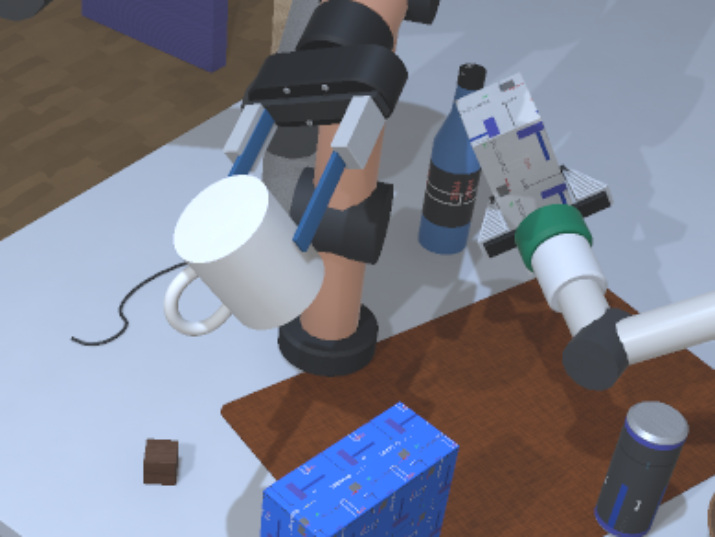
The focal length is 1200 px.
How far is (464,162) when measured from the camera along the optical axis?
1.38m

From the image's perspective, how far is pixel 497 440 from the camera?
121.7cm

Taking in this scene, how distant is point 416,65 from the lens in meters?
1.83

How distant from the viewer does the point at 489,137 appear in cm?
119.4

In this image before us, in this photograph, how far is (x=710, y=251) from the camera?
4.988 feet

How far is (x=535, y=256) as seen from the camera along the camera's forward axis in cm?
119.5

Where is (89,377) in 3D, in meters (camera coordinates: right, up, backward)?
(-0.279, -0.113, -1.230)

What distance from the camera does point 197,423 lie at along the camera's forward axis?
1.19m

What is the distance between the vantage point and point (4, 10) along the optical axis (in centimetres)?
130.7

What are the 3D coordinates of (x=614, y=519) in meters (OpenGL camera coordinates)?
(0.236, -0.231, -1.118)

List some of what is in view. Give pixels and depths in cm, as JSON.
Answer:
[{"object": "bottle", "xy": [453, 175], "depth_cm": 139.3}, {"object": "can", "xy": [640, 469], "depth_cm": 107.3}, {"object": "cube", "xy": [160, 462], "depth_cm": 110.7}]
